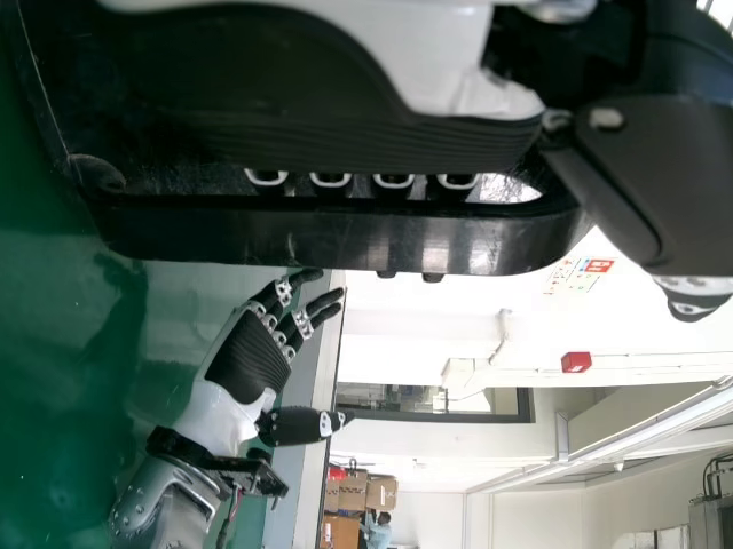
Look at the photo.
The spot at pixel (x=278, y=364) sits 29 centimeters from the camera.
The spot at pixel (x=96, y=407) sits 23 centimeters from the camera.
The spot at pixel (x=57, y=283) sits 19 centimeters from the camera.
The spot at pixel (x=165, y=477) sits 22 centimeters from the camera.
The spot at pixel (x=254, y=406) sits 27 centimeters from the camera.
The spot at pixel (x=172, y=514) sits 21 centimeters from the camera.
